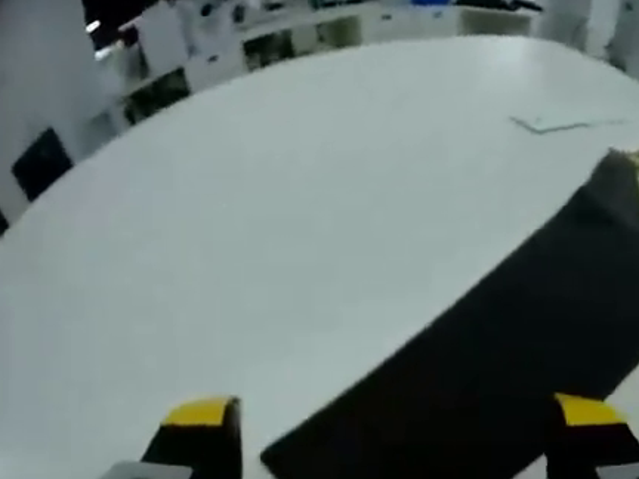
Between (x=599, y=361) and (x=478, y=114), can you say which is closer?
(x=599, y=361)

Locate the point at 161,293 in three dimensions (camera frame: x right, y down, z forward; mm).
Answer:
(-142, 43, 250)

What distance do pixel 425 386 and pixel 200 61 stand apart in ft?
6.803

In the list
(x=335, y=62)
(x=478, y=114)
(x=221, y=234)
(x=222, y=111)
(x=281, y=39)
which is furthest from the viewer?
(x=281, y=39)

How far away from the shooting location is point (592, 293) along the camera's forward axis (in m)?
0.152

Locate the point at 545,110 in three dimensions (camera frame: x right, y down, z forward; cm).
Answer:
(31.1, -20.1, 34.1)

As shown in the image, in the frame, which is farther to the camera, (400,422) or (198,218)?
(198,218)

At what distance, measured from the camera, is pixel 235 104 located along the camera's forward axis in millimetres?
558

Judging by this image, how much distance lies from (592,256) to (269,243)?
258mm

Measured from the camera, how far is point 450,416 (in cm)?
13.4

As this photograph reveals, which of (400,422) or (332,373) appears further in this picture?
(332,373)

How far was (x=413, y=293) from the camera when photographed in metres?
0.193

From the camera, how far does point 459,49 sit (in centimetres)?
61.5

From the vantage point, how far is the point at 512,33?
6.121 feet

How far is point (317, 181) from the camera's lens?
0.992 ft

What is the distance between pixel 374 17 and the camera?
67.34 inches

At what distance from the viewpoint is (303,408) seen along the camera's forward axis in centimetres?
15.8

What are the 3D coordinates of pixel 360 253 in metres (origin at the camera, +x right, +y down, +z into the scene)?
(0.029, 0.010, 0.227)

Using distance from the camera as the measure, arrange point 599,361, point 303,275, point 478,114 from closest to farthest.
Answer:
point 599,361 → point 303,275 → point 478,114

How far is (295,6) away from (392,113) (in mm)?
5369

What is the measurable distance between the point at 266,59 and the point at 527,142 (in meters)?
4.490

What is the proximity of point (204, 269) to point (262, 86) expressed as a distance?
0.491m

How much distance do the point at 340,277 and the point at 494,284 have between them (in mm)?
105
